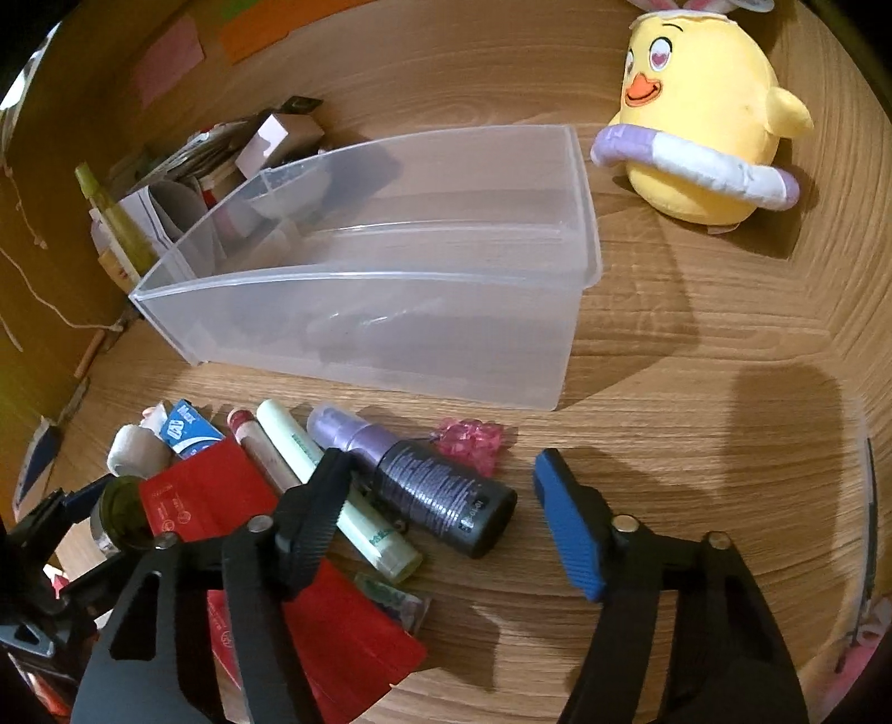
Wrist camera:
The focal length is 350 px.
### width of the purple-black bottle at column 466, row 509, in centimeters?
Best guess: 2.4 centimeters.

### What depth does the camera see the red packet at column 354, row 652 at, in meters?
Around 0.073 meters.

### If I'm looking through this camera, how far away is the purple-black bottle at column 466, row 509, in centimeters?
The purple-black bottle at column 466, row 509 sits about 9.6 centimeters away.

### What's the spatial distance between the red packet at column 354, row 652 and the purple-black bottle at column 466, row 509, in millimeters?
It's about 57 millimeters.

